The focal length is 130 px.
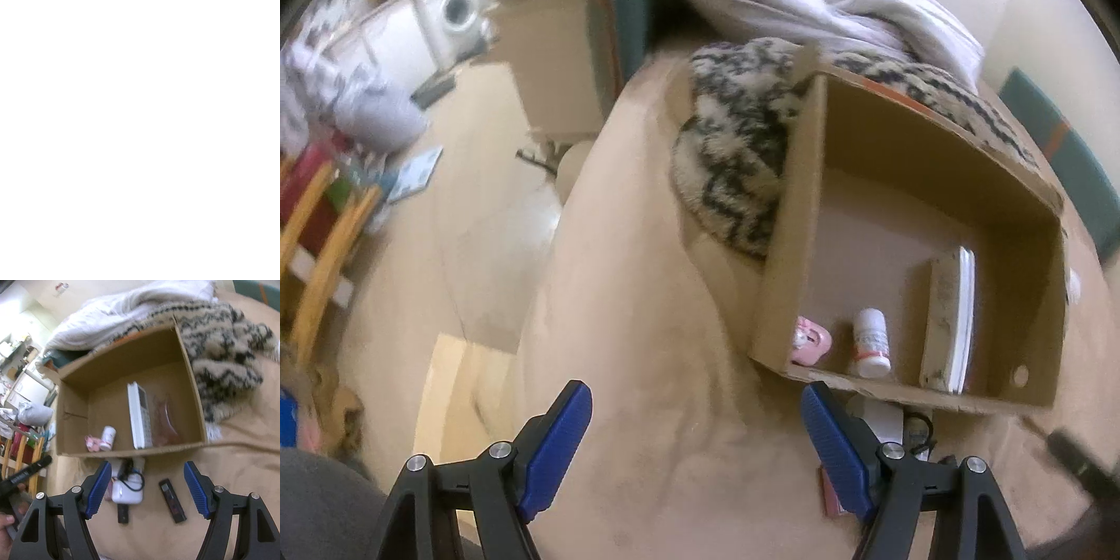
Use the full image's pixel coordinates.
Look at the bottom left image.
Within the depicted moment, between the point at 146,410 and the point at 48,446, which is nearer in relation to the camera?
the point at 146,410

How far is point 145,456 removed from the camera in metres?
0.246

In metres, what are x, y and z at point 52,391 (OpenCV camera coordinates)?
(-1.819, -0.617, 2.285)

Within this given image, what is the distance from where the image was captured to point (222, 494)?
0.061 metres

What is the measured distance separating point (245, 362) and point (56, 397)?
2.490 m

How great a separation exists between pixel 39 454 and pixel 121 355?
152.0 centimetres

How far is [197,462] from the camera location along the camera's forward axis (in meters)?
0.198

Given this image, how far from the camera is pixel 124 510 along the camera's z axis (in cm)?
20.4

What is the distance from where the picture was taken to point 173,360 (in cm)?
26.2

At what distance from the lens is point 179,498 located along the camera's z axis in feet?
0.603

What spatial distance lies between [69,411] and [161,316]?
39.6 cm

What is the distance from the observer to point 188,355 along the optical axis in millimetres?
260

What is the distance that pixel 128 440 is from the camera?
0.916 ft

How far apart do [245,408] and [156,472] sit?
0.210 m

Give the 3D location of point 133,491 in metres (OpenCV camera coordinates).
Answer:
(-0.013, 0.125, 0.208)

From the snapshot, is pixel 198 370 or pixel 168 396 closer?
pixel 198 370

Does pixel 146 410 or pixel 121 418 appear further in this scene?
pixel 121 418
